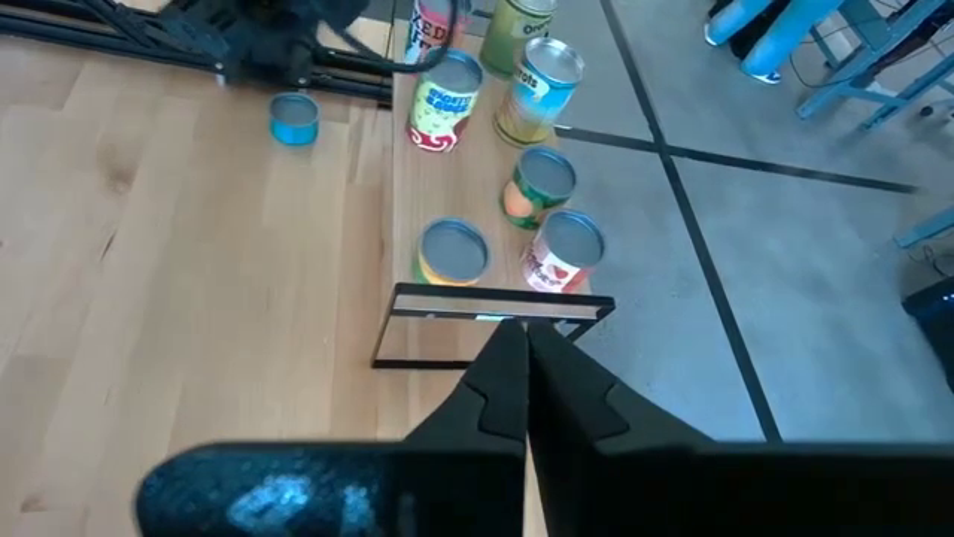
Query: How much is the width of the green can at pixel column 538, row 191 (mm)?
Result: Approximately 54 millimeters
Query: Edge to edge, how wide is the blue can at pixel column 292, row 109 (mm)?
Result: Approximately 60 millimeters
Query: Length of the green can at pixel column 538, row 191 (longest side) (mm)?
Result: Approximately 82 millimeters
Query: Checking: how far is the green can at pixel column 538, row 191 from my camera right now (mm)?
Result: Approximately 453 millimeters
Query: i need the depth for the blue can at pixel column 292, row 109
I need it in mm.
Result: Approximately 634 millimeters
